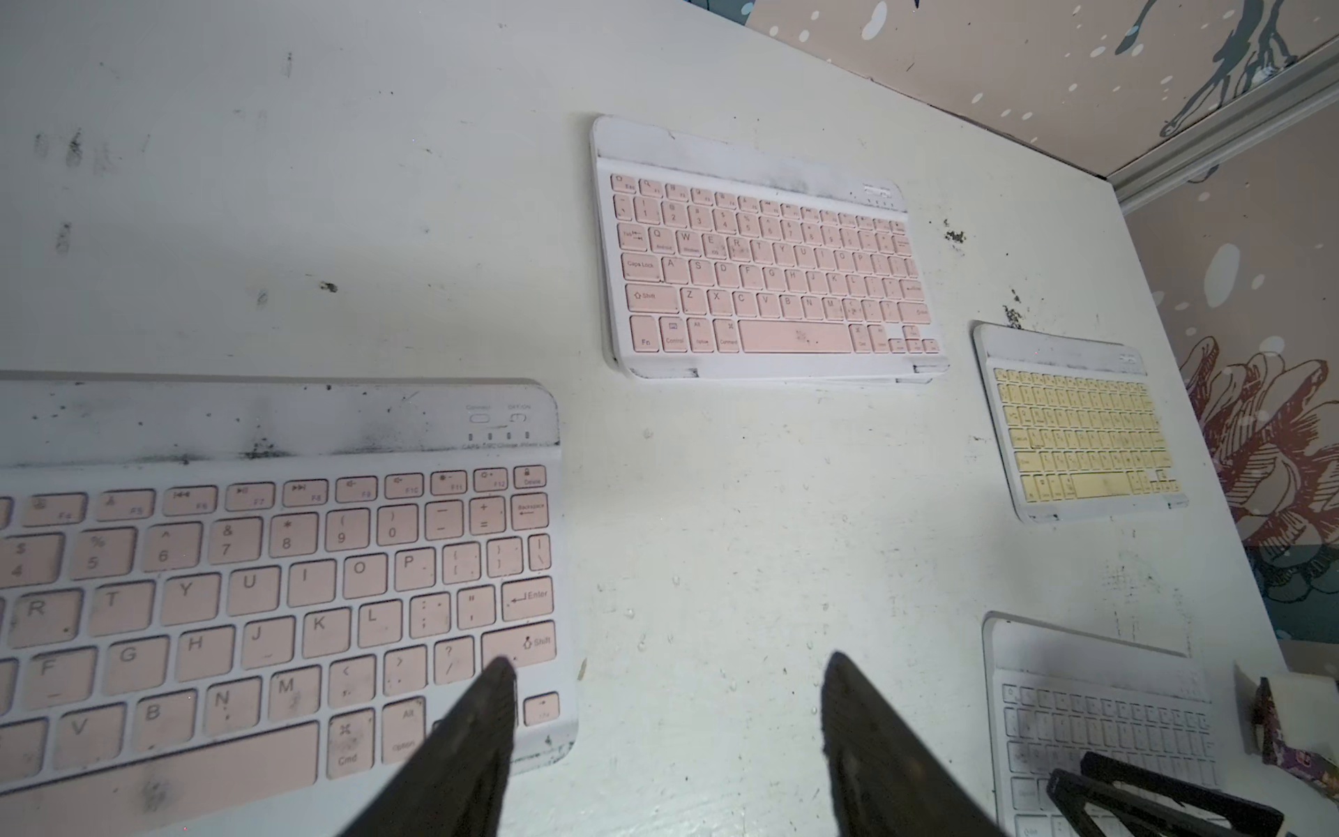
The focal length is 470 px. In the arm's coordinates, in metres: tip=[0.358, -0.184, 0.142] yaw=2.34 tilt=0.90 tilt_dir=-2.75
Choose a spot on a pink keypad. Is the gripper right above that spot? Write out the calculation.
Pink keypad: pixel (253, 579)
Going straight down, the gripper lands at: (551, 633)
Gap right in the picture ≈ -0.104 m
Gap up in the picture ≈ 0.019 m
Picture right, in the arm's axes = (cos(yaw), sin(yaw)) = (cos(2.34), sin(2.34)) = (-0.696, 0.718)
Picture up, in the arm's axes = (-sin(yaw), cos(yaw)) = (-0.718, -0.696)
Move = gap right · picture right + gap up · picture up = -0.104 · (-0.696, 0.718) + 0.019 · (-0.718, -0.696) = (0.059, -0.088) m
New position = tip + move = (0.358, -0.184) + (0.059, -0.088) = (0.417, -0.272) m
Distance to move = √(0.059² + (-0.088)²) = 0.106 m
Lined up (within 0.02 m)? 0.106 ≥ 0.02, so no
